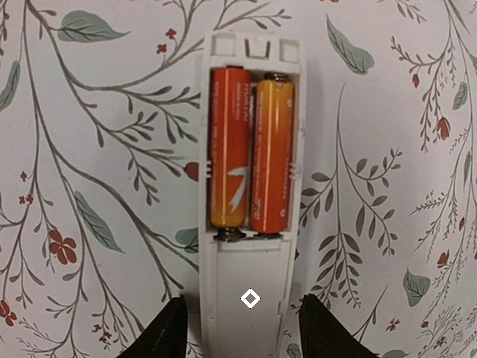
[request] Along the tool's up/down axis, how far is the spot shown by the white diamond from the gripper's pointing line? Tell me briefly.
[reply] A correction of 2 centimeters up.
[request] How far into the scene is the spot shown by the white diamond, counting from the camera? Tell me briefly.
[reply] Maybe 8 centimeters.
